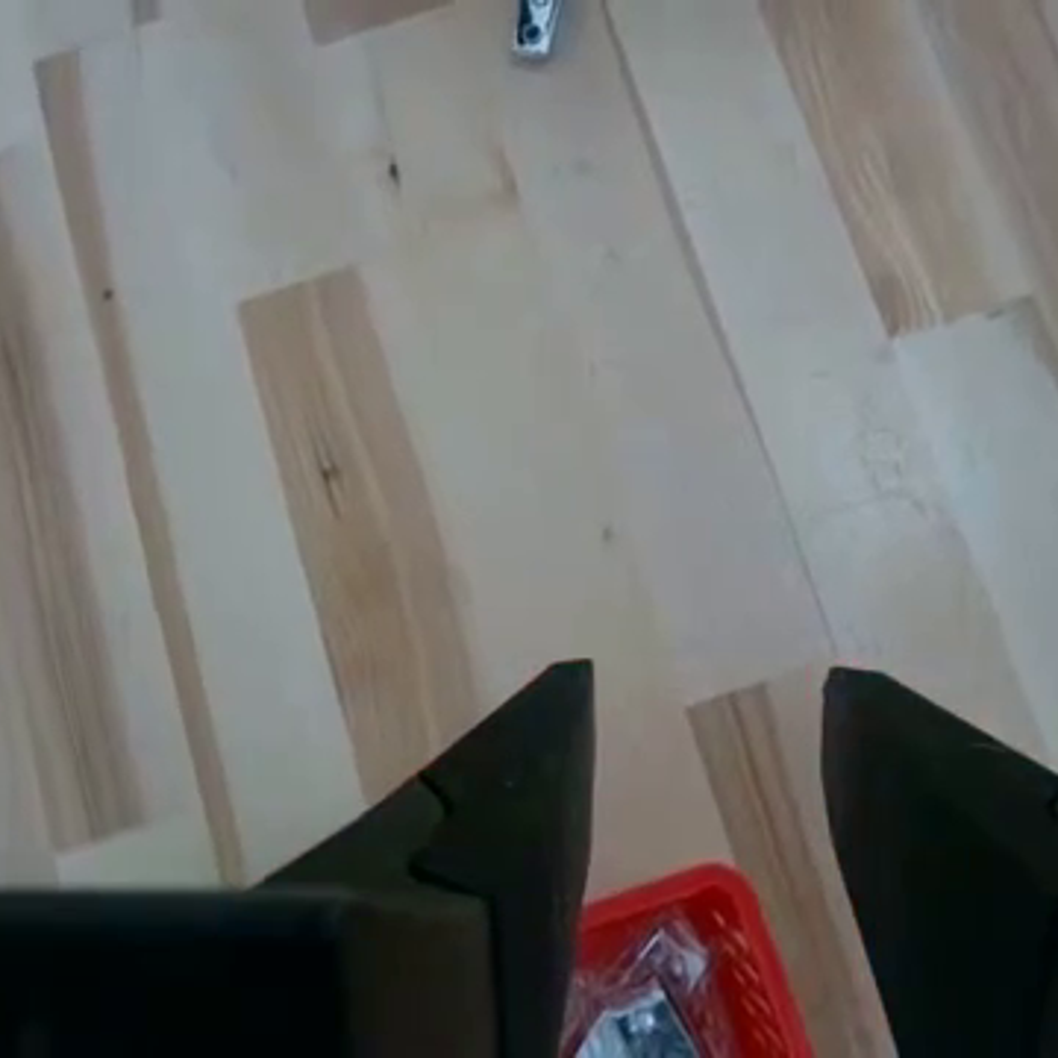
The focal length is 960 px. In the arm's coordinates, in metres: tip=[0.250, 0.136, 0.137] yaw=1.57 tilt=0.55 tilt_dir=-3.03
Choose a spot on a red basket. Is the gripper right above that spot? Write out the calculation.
Red basket: pixel (712, 894)
Where the gripper would land: (696, 704)
Gap right in the picture ≈ 0.003 m
Gap up in the picture ≈ -0.041 m
Picture right, in the arm's axes = (cos(yaw), sin(yaw)) = (cos(1.57), sin(1.57)) = (0.001, 1.000)
Picture up, in the arm's axes = (-sin(yaw), cos(yaw)) = (-1.000, 0.001)
Move = gap right × picture right + gap up × picture up = 0.003 × (0.001, 1.000) + (-0.041) × (-1.000, 0.001) = (0.041, 0.003) m
Goal = tip + move = (0.250, 0.136) + (0.041, 0.003) = (0.291, 0.139) m
Distance to move = √(0.041² + 0.003²) = 0.041 m
Lined up (within 0.02 m)? 0.041 ≥ 0.02, so no
